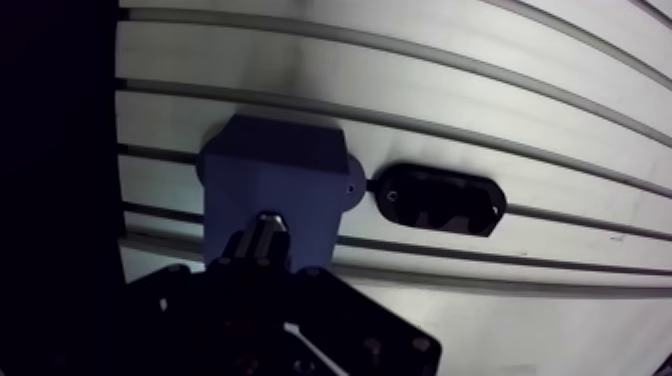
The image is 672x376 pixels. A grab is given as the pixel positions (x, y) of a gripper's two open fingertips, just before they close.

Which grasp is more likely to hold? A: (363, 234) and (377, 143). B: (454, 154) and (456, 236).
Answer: B

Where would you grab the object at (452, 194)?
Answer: [[434, 237], [454, 149]]

